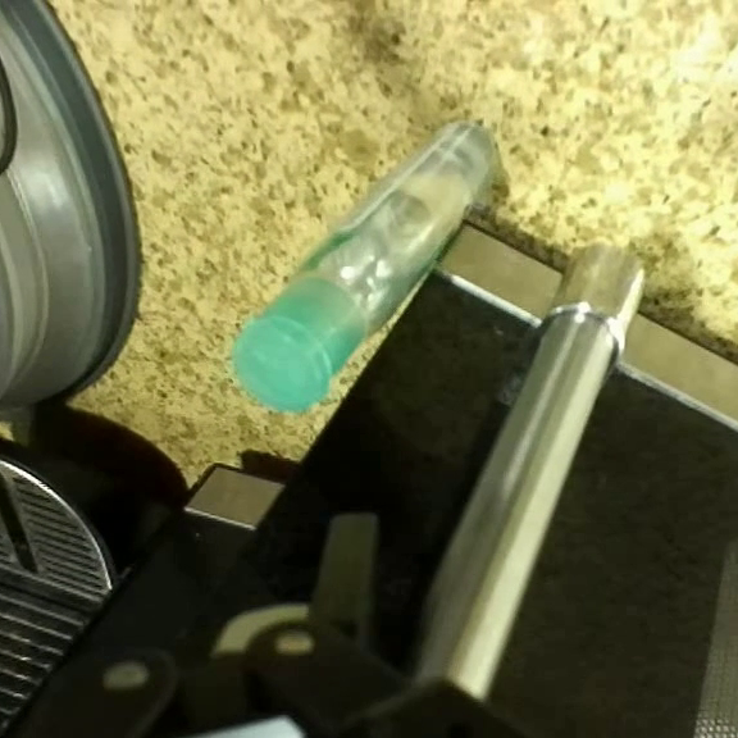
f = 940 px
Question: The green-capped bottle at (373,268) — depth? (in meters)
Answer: The camera is 0.220 meters from the green-capped bottle at (373,268).

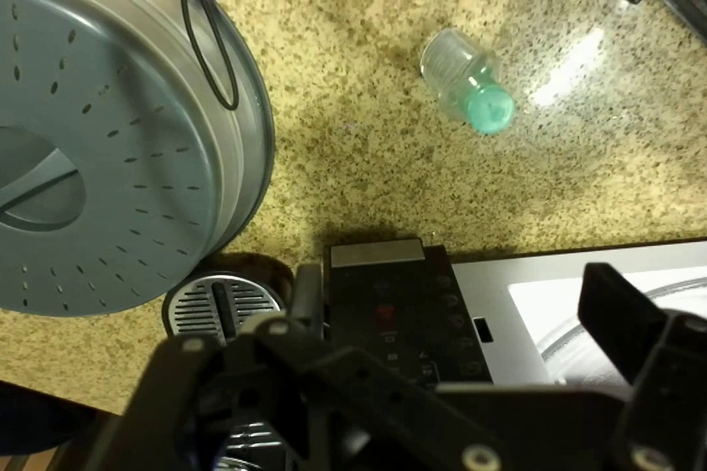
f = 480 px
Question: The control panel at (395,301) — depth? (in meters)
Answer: The camera is 0.326 meters from the control panel at (395,301).

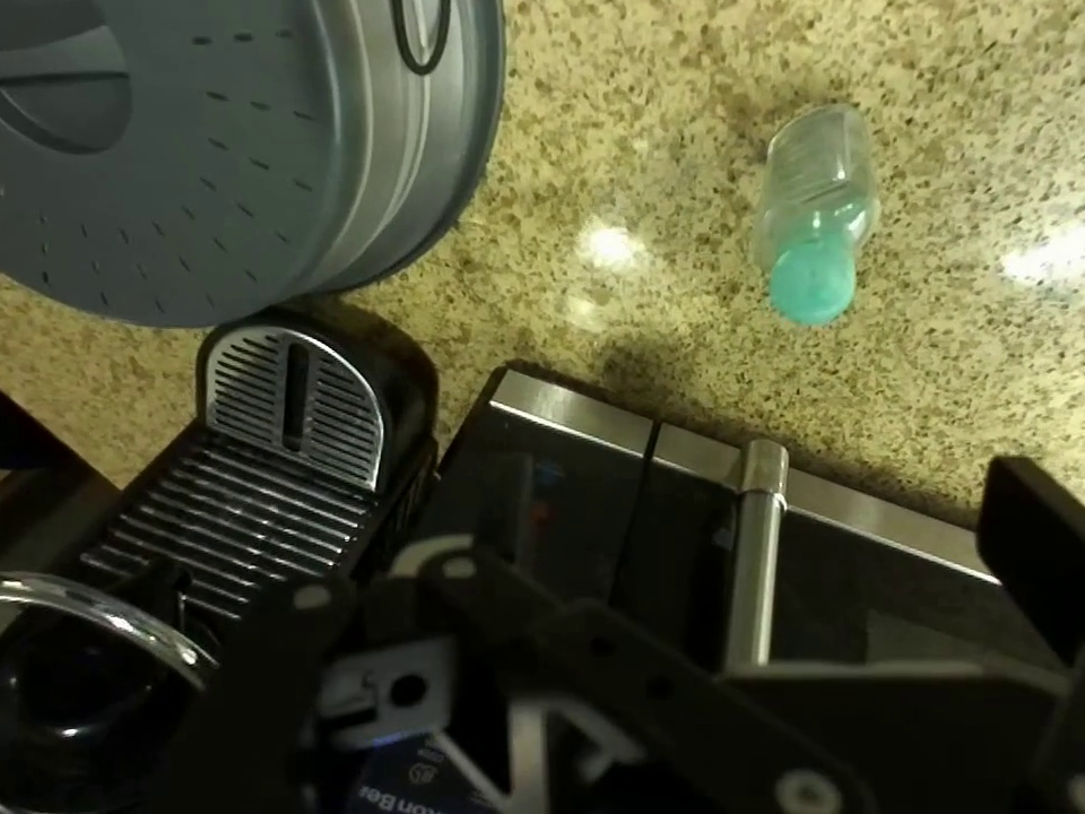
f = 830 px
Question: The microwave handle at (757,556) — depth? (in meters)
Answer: The camera is 0.289 meters from the microwave handle at (757,556).

